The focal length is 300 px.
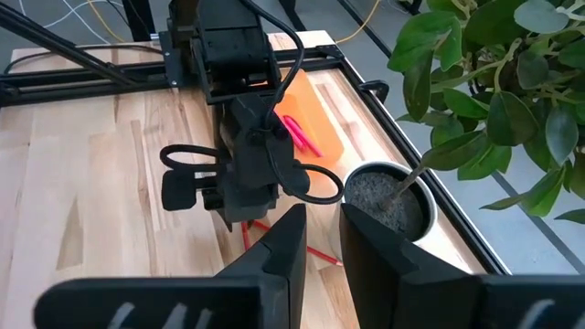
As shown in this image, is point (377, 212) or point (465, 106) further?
point (377, 212)

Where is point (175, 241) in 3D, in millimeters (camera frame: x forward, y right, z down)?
(457, -191, 120)

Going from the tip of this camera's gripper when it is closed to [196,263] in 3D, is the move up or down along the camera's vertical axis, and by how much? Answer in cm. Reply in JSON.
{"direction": "down", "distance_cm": 13.1}

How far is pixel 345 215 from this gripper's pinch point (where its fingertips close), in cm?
1.5

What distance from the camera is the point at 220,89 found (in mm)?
303

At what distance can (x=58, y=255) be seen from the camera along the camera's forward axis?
41.7cm

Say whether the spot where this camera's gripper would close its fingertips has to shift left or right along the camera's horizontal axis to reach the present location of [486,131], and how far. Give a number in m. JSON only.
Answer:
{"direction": "right", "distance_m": 0.104}

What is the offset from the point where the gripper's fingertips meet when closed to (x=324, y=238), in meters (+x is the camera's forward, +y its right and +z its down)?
(0.393, 0.033, 0.108)

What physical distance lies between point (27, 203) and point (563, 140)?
643 millimetres

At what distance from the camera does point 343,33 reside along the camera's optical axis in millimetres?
2548

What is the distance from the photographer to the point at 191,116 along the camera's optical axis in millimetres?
622

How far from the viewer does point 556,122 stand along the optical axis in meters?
0.163

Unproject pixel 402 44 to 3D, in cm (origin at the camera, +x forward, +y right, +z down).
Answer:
(20.9, 7.4, -8.5)

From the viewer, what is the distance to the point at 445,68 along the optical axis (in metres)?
0.158

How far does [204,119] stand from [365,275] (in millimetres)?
598

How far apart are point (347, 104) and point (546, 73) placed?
553mm

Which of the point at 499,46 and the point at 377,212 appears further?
the point at 377,212

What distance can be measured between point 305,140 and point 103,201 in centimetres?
37.5

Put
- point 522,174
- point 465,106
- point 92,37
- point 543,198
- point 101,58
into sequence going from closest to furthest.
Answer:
point 465,106 < point 543,198 < point 101,58 < point 522,174 < point 92,37

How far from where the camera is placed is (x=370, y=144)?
2.111ft

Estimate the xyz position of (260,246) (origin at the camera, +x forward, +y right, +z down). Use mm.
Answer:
(71, -9, 20)

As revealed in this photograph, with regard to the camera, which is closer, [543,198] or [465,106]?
[465,106]

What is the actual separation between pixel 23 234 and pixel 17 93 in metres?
0.306

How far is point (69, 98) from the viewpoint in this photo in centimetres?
59.5

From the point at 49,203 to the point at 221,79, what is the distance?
38.1cm

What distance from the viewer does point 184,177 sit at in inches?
13.02

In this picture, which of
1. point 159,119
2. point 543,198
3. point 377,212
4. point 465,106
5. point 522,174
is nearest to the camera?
point 465,106
